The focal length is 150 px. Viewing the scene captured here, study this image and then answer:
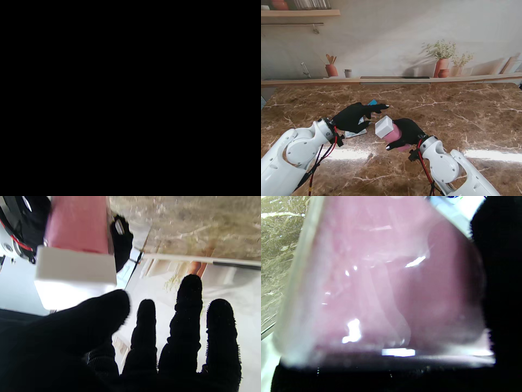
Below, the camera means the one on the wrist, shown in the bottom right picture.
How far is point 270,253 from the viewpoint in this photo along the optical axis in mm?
215

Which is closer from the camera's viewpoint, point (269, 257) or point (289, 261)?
point (269, 257)

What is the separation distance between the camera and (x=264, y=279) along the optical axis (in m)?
0.249

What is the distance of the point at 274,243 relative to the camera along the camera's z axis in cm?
20.6

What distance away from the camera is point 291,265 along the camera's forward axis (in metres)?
0.284

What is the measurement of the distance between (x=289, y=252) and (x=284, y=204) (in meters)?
0.100

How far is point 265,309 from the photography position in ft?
1.091

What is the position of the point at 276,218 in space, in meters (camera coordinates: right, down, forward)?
(-0.153, -0.100, 0.178)

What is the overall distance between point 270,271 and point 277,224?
0.103m

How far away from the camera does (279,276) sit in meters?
0.278

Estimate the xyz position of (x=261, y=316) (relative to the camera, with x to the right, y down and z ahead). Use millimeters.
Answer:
(-335, 58, 344)

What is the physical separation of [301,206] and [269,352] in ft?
1.712

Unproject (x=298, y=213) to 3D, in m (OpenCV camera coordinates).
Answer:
(-0.137, -0.119, 0.203)

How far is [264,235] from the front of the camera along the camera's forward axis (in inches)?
7.22

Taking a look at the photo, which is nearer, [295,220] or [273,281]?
[295,220]

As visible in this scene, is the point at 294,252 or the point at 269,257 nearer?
the point at 269,257

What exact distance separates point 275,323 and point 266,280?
0.927 ft

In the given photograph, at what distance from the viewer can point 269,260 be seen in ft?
0.732

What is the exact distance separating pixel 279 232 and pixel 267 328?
38.8cm

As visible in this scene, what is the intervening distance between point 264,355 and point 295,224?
49.3 cm

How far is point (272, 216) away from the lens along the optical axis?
6.73 inches
